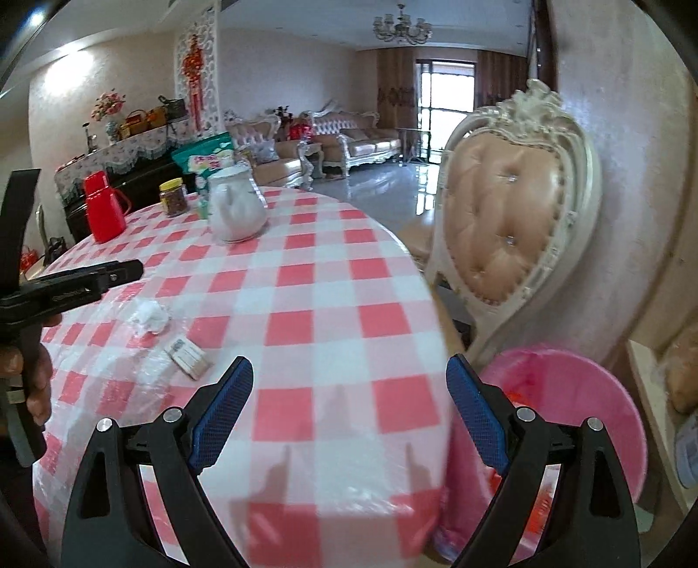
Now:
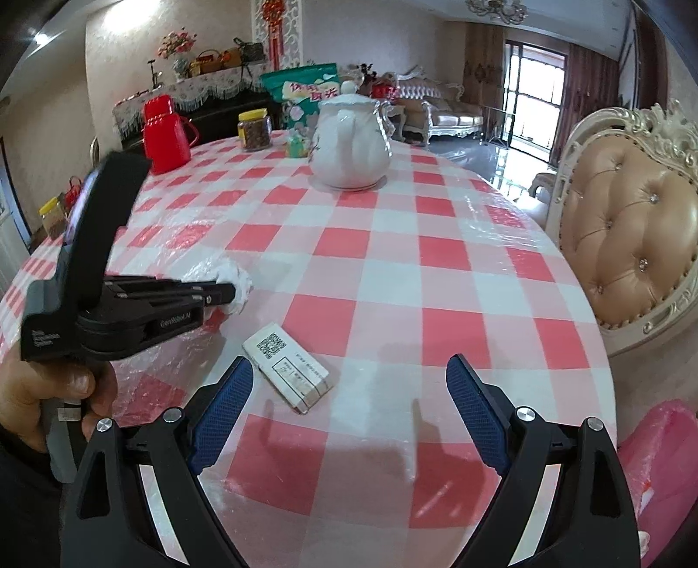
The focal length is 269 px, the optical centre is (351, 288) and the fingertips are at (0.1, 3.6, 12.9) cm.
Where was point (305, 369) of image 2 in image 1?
[193, 353]
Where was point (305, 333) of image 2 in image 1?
[198, 337]
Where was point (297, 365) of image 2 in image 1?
[190, 352]
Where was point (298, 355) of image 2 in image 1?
[191, 347]
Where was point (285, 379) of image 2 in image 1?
[184, 360]
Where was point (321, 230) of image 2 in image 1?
[216, 274]
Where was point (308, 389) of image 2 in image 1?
[194, 362]
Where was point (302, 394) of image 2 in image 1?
[191, 366]
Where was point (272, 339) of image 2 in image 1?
[178, 342]
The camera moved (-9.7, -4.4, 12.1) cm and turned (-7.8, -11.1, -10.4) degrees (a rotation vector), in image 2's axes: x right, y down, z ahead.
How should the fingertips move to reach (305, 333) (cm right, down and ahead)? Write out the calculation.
In image 1: (198, 337)
Lens distortion: too large to triangulate
Depth: about 20.7 cm
Right of the camera: about -3.7 cm
Down from the camera: about 3.5 cm
Offset = (right, down, depth) - fingertips = (-3.7, 3.5, 20.7) - (0.1, 3.6, 12.9) = (-3.8, -0.1, 7.8) cm
If I closed now, would that point be between the fingertips? no
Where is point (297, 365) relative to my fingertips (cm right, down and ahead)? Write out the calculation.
In image 1: (190, 352)
Lens distortion: too large to triangulate
Depth: about 16.6 cm
Right of the camera: about -3.5 cm
Down from the camera: about 5.0 cm
Offset = (right, down, depth) - fingertips = (-3.5, 5.0, 16.6) - (0.1, 3.6, 12.9) = (-3.6, 1.4, 3.7) cm
If I closed now, would that point be between the fingertips? no
